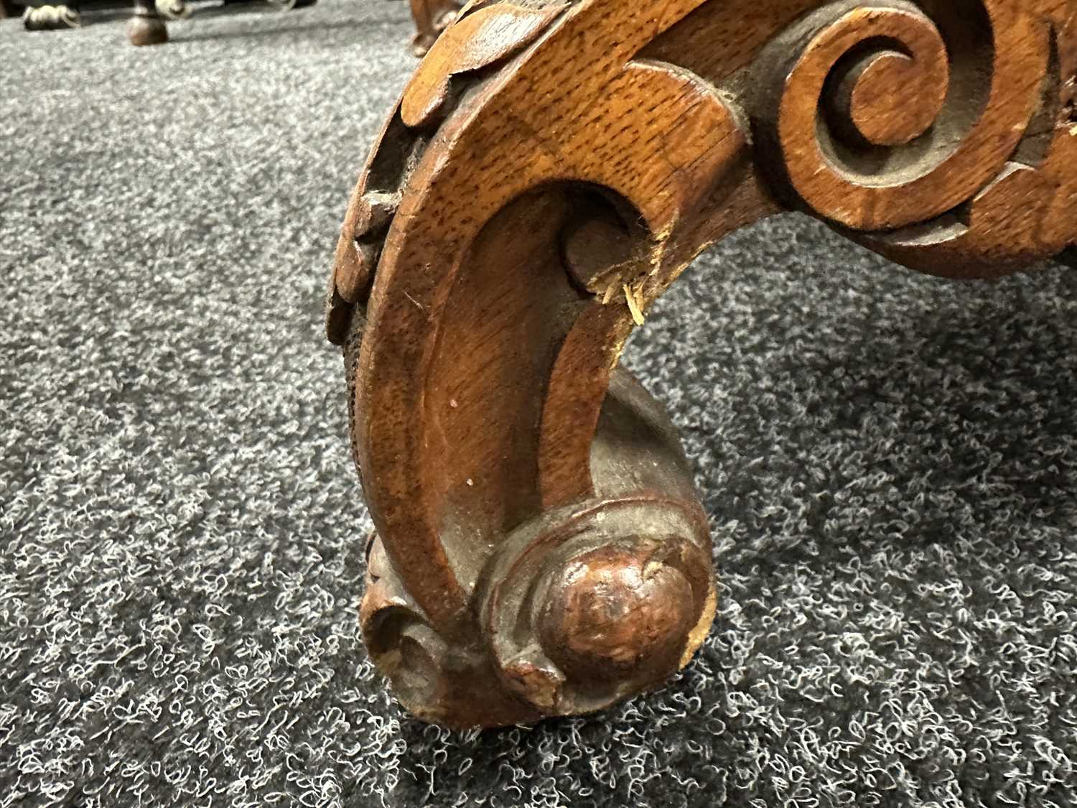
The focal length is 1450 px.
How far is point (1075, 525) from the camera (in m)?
0.540
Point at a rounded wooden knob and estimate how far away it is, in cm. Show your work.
Pixel: (617, 616)
Opposite edges: (538, 627), (697, 603)
Apparent size = sqrt((697 - 538)^2 + (627 - 603)^2) = 161 px
True size ≈ 4.5 cm
Distance from the camera = focal length * true size / apparent size = 1450 * 4.5 / 161 = 40.5 cm
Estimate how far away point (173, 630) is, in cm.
53.1
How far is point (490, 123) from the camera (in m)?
0.355
